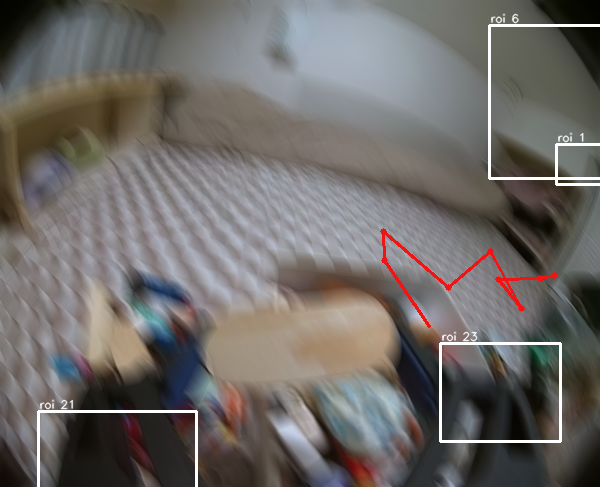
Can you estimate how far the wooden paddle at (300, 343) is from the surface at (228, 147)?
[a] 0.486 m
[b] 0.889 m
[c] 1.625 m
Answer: [b]
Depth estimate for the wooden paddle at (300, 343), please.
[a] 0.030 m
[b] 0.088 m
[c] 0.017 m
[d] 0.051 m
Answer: [b]
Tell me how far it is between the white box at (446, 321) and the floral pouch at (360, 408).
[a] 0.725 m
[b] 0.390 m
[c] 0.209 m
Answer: [c]
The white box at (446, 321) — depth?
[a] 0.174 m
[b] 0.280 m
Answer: [b]
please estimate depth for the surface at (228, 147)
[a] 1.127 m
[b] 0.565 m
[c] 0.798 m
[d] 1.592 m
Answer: [c]
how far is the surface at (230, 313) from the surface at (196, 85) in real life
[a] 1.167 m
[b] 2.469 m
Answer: [a]
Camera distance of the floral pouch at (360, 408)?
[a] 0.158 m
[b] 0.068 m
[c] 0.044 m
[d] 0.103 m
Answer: [a]
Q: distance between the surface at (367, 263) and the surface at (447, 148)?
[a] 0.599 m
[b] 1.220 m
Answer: [b]
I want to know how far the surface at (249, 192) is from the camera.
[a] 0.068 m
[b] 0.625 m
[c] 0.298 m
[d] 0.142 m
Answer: [b]
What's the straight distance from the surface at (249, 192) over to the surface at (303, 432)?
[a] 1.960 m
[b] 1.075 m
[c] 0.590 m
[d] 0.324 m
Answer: [c]
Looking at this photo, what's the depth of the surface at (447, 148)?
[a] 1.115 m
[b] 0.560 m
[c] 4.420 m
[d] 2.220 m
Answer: [a]
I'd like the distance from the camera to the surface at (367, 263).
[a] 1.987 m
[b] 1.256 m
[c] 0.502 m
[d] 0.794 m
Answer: [c]
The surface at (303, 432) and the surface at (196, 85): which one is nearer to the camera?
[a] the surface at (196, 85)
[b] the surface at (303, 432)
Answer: [b]
